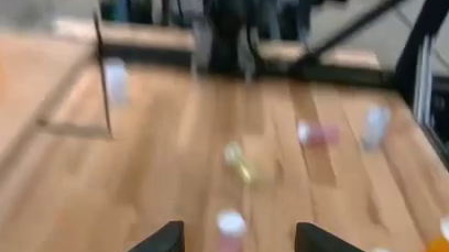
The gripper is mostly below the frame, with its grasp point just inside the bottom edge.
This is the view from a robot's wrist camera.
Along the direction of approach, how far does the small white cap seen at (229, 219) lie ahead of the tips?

Around 22.2cm forward.

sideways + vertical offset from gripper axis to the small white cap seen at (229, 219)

Go 0.4cm right and 10.4cm down.

